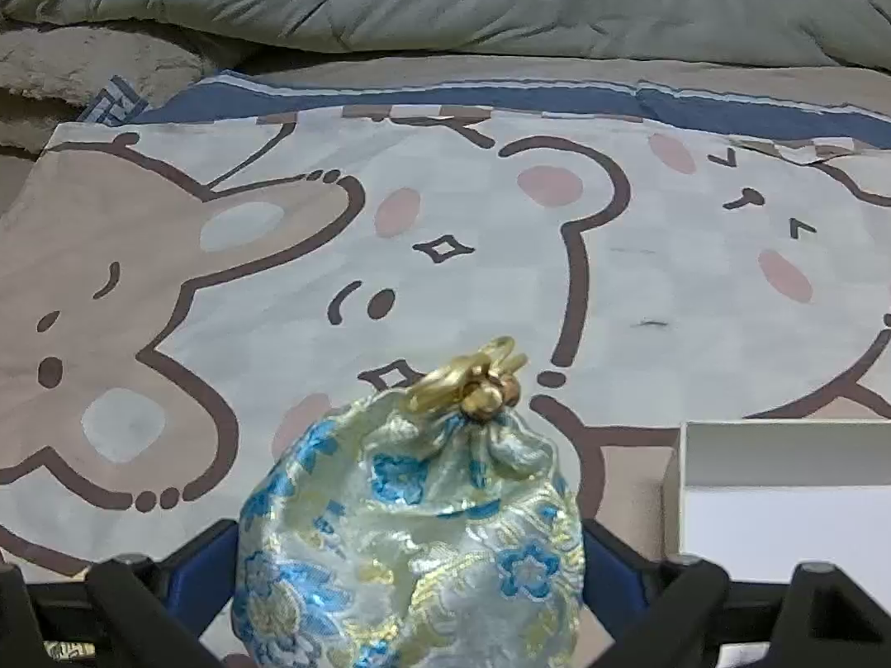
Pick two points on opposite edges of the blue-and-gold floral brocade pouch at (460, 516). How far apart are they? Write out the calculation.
Actual size ≈ 6.9 cm
Edge pixels: (244, 507), (580, 522)
Size in pixels = √((580 - 244)² + (522 - 507)²) = 336 px
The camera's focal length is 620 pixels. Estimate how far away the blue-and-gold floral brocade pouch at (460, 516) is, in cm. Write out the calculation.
Distance from the camera = focal length × actual size / size in pixels = 620 × 6.9 / 336 = 12.7 cm
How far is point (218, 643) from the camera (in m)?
0.236
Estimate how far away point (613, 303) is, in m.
0.335
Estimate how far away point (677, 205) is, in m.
0.375
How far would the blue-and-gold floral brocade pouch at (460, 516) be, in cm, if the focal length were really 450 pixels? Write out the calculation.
Distance from the camera = focal length × actual size / size in pixels = 450 × 6.9 / 336 = 9.2 cm
